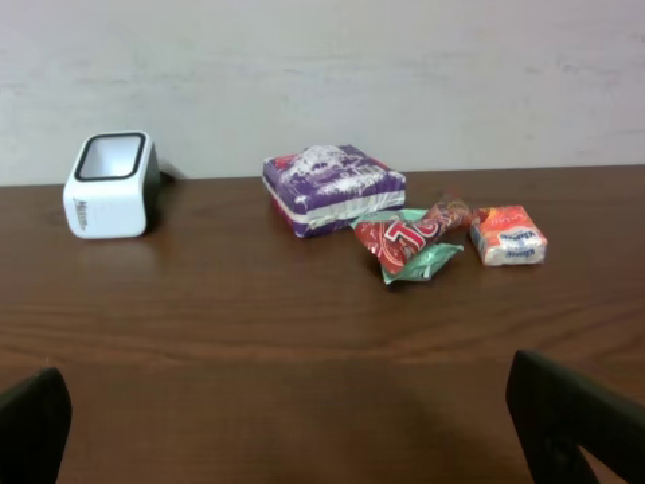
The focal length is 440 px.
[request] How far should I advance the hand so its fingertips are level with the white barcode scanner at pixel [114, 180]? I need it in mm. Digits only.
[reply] 385
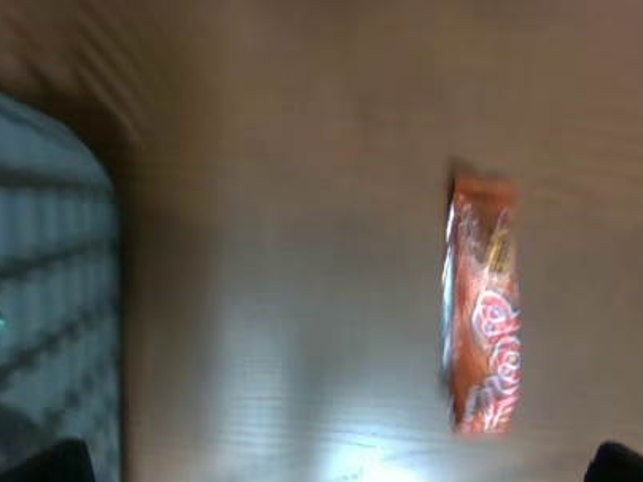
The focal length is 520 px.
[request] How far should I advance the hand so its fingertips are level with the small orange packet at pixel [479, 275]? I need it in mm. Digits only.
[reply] 271
